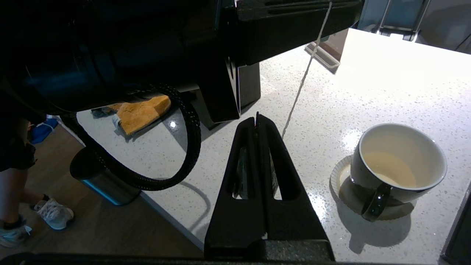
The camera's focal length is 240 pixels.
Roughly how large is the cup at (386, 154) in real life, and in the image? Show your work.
True size: about 9.6 cm
Endpoints: (372, 127), (411, 201)
Apparent size = sqrt((411 - 372)^2 + (201 - 127)^2) = 84 px
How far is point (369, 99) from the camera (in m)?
0.450
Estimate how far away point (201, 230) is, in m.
0.355
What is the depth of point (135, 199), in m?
1.315
